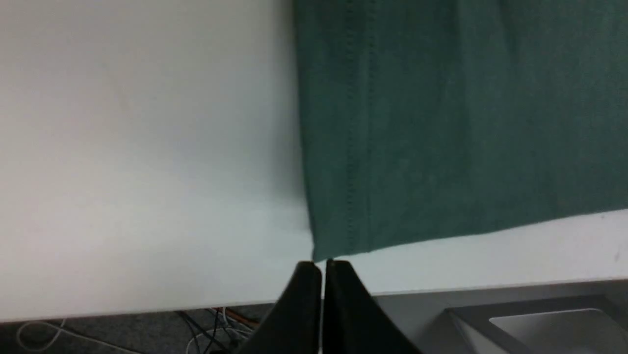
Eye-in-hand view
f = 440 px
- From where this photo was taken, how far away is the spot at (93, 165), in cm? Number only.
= 13.6
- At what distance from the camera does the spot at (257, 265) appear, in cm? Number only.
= 15.2
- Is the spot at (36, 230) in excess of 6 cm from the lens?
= yep
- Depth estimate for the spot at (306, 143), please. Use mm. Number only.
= 133
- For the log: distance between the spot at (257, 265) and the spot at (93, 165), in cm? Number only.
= 6.1
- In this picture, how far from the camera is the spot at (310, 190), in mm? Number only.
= 139
